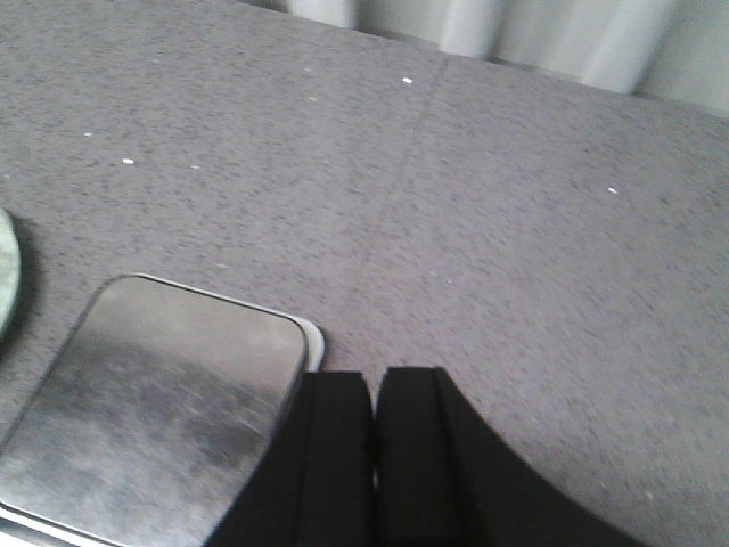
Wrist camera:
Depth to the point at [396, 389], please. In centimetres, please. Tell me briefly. The range from the camera to the point at [396, 389] is 10.4 cm.
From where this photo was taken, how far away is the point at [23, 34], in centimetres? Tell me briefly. From the lens, the point at [23, 34] is about 51.4 cm away.
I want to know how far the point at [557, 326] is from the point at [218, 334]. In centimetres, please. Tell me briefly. Measured point to point, the point at [557, 326] and the point at [218, 334] are 22.4 cm apart.
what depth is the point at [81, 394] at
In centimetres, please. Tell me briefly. The depth of the point at [81, 394] is 31.3 cm.
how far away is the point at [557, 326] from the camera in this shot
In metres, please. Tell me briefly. The distance from the camera to the point at [557, 326] is 0.383 m.
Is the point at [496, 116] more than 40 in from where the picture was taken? no
